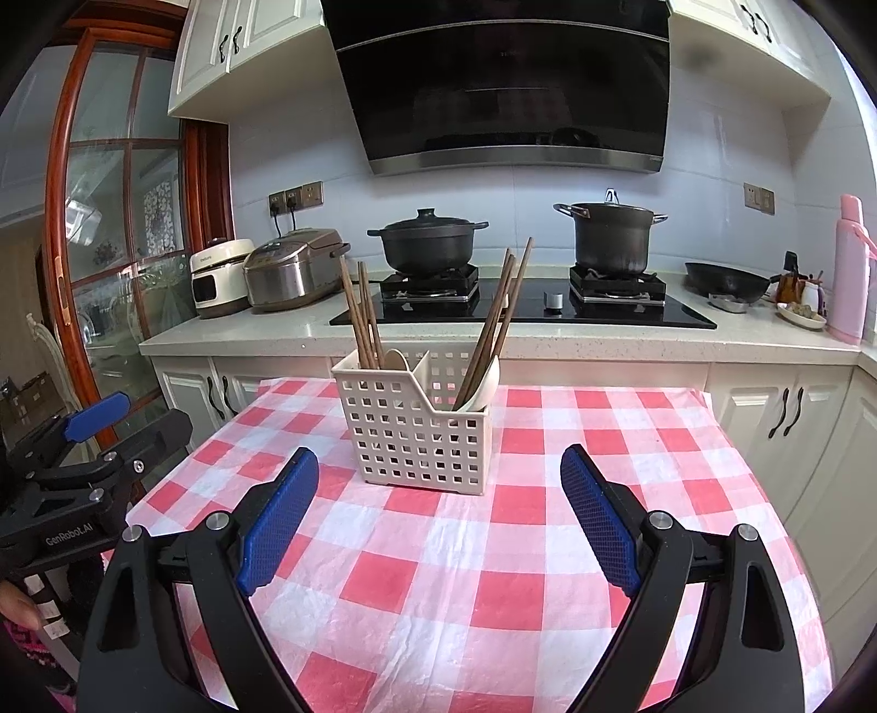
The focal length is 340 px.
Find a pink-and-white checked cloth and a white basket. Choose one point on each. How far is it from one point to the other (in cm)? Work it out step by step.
Pink-and-white checked cloth: pixel (403, 600), depth ≈ 23.0 cm
White basket: pixel (409, 439), depth ≈ 33.0 cm
Gap across the image ≈ 12.1 cm
Depth gap = 33.0 - 23.0 = 10.0 cm
Total distance = √(gap across the image² + depth gap²) = √(12.1² + 10.0²) = 15.7 cm
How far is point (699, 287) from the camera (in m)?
0.78
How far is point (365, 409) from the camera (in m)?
0.33
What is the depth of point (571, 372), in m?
0.54
